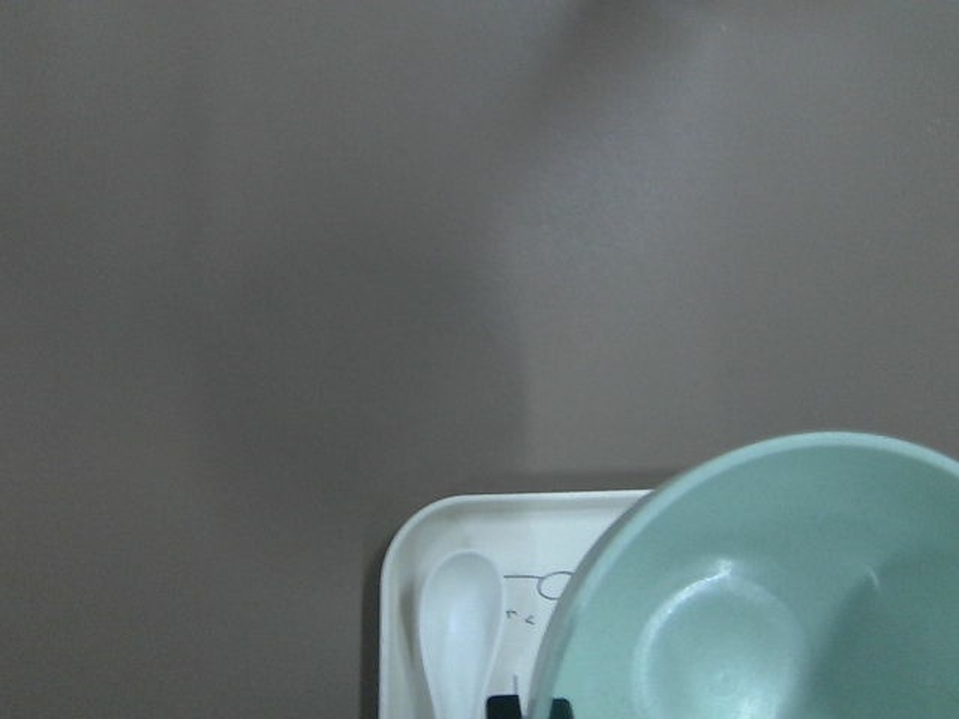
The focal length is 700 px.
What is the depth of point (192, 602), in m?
0.28
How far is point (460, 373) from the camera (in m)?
0.32
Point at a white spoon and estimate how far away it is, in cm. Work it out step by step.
Pixel: (465, 592)
Edges: (418, 634), (501, 634)
Size in the image = 501 - 418 = 83 px
Real size ≈ 3.4 cm
Depth = focal length * real size / size in the image = 700 * 3.4 / 83 = 28.7 cm
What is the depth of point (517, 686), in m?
0.30
